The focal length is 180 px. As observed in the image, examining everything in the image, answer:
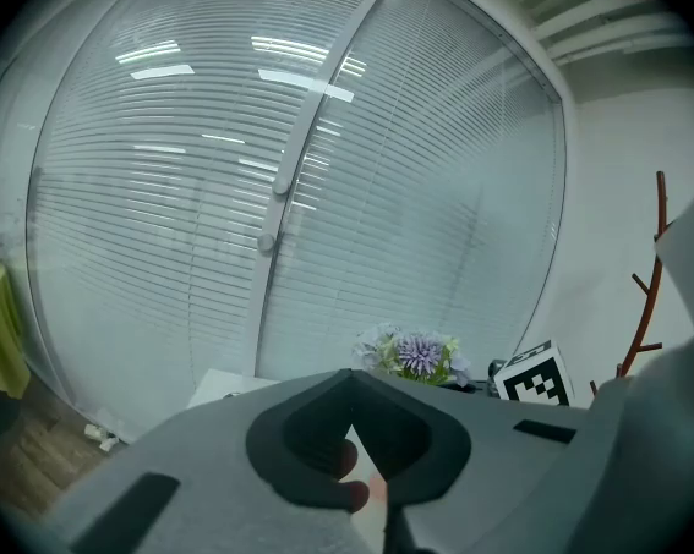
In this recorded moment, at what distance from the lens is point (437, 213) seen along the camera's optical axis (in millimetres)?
420

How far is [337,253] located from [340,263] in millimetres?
23

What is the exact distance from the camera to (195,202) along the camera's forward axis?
0.968 ft

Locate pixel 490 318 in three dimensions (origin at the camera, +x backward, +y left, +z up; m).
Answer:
(-0.557, -0.518, -0.150)

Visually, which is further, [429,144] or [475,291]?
[475,291]

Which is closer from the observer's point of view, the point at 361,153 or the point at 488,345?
the point at 361,153

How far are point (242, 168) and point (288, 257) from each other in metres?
0.20

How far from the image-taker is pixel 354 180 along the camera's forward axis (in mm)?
363

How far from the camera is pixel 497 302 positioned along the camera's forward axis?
1.794 feet

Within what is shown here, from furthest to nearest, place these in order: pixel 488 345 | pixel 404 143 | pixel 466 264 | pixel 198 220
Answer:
pixel 488 345
pixel 466 264
pixel 404 143
pixel 198 220

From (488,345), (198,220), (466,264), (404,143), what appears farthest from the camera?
(488,345)

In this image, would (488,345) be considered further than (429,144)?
Yes

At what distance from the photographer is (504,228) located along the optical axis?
47.8cm

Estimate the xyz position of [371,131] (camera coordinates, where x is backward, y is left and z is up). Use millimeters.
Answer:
(-341, -52, 319)

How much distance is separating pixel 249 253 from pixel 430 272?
429 millimetres

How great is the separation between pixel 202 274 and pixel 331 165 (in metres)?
0.35

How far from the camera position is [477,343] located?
574 millimetres

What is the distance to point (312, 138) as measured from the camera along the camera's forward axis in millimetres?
322

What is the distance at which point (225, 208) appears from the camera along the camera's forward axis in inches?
12.35

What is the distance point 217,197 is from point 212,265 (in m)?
0.14

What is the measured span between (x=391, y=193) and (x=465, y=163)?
0.25m

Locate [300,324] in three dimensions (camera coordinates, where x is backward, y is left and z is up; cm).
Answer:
(-41.6, 10.9, -11.2)

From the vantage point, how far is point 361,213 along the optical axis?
0.38 m
